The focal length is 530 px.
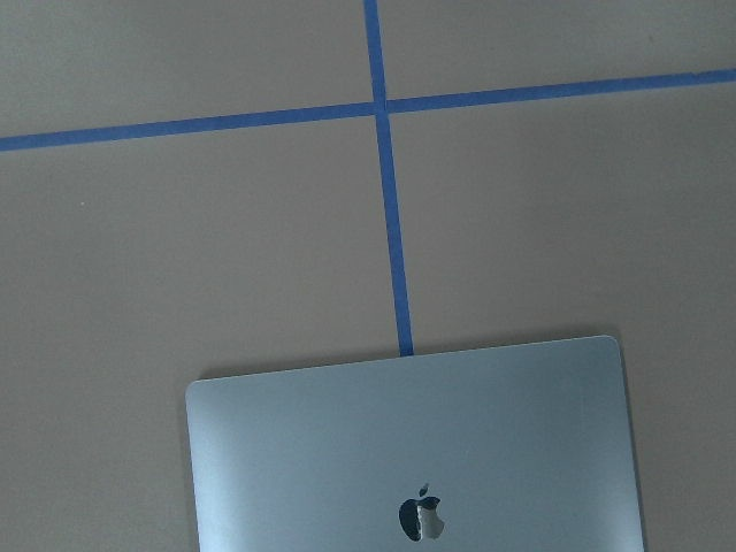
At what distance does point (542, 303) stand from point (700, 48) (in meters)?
0.224

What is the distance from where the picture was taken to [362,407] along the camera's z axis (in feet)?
1.209

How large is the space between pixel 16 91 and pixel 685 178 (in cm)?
48.8

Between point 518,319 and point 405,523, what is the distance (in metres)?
0.162

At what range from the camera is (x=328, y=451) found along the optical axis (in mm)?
367

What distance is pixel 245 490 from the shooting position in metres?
0.365

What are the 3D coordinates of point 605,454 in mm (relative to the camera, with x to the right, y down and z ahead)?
(165, 123, 370)

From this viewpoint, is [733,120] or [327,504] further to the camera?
[733,120]

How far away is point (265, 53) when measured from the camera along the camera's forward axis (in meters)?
0.385

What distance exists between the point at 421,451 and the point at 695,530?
0.206m

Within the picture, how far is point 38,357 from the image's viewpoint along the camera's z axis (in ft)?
1.226

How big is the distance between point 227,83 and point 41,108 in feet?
0.438

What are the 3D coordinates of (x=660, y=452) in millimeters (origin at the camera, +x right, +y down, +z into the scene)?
(209, 125, 380)

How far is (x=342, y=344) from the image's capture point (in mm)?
379

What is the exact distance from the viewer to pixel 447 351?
1.248 ft

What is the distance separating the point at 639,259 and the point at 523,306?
9.1cm

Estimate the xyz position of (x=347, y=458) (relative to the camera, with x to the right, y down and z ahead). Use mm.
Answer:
(-14, 124, 367)

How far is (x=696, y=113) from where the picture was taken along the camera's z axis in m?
0.390

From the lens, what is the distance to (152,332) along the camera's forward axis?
0.376 m
